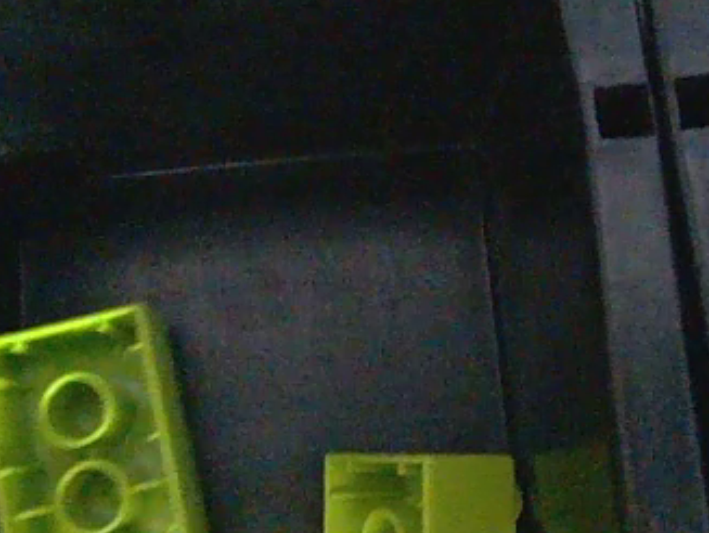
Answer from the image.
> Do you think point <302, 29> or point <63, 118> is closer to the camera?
point <302, 29>
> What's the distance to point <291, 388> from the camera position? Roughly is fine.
about 17 cm
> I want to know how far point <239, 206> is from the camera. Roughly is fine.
about 18 cm
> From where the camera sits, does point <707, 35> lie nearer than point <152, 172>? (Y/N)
Y
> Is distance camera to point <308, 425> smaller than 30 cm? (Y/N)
Y
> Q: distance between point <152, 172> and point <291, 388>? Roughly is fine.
about 5 cm
